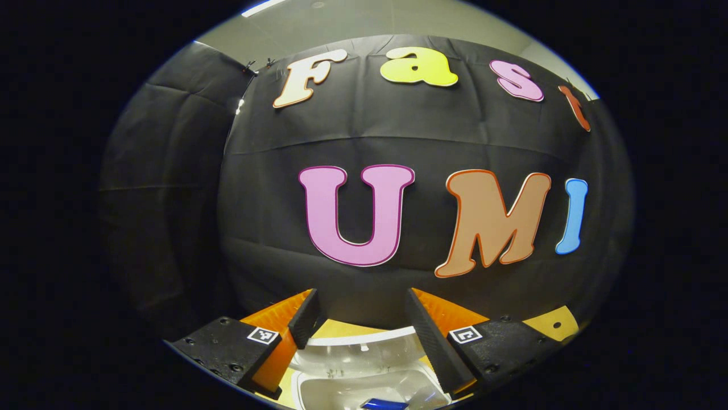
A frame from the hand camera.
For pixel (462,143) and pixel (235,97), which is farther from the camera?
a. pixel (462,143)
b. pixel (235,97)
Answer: b
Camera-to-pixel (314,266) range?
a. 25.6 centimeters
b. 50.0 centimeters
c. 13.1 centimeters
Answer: b
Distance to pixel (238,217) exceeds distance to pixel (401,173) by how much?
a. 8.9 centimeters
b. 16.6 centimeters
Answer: b
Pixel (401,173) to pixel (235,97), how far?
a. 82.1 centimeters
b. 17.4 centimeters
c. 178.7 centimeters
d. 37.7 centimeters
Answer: a
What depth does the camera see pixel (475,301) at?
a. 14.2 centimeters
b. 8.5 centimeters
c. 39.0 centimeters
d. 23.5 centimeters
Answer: c
